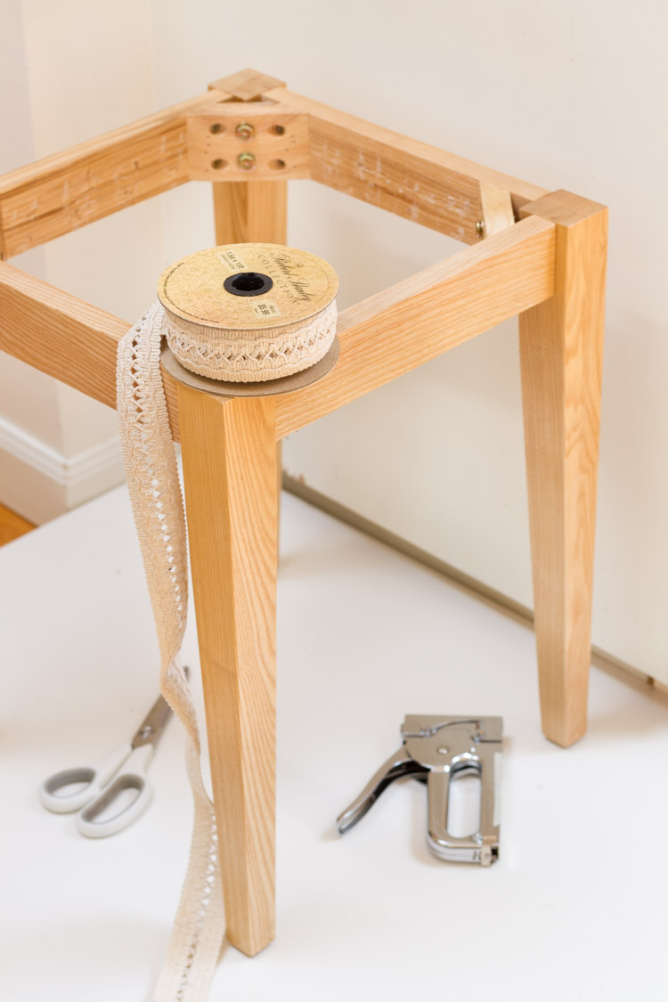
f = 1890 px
Measure the width of the unfinished wood table leg at (239, 638) from the image. Answer: 4.9 centimetres
In this image, is the cream lace trim at (251, 350) narrower than 6.9 centimetres? Answer: yes
From end to end, how long is the spool label at (248, 312)? Answer: 10.6 centimetres
Would you mind estimating how wide the spool of lace ribbon at (248, 312) is? Answer: 9.9 centimetres
Teleop here, how wide is the wood corner block at (257, 145) so I can set the jaws? Answer: 9.4 centimetres
Range to the scissors at (109, 783)? Answer: 148.3 centimetres
